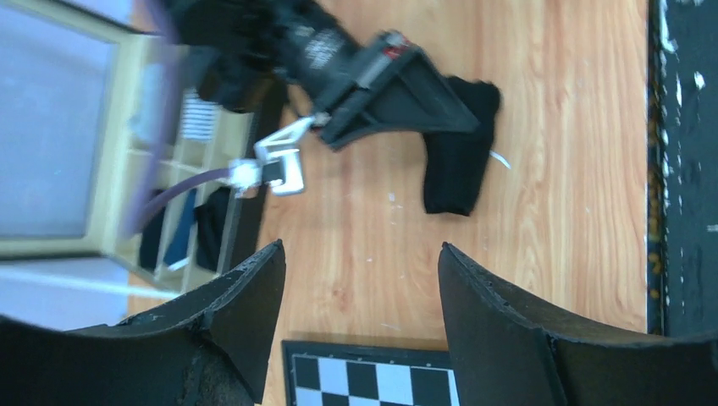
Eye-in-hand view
Query: Is the surface at (x=347, y=232) or the surface at (x=494, y=247) the nearer one?
Result: The surface at (x=494, y=247)
Query: Looking at this photo, is the surface at (x=170, y=162) or the surface at (x=599, y=332) farther from where the picture was taken?
Result: The surface at (x=170, y=162)
Query: Does the surface at (x=690, y=59) lie farther from the camera than the surface at (x=202, y=386)?
Result: Yep
Query: Tell me the distance between the camera and the surface at (x=293, y=321). Measure in centimetres. A rough figure will do. Write numbers in words.
Result: Forty-three centimetres
Query: Between the surface at (x=599, y=332) and the surface at (x=494, y=247), what's the distance in centimetres? A rough figure will do. Write numbers in words.
Result: Twenty-seven centimetres
Query: How distant is the surface at (x=690, y=59) from the surface at (x=170, y=162) in centimetres? A rough figure will do. Write numbers in words.
Result: Fifty-four centimetres
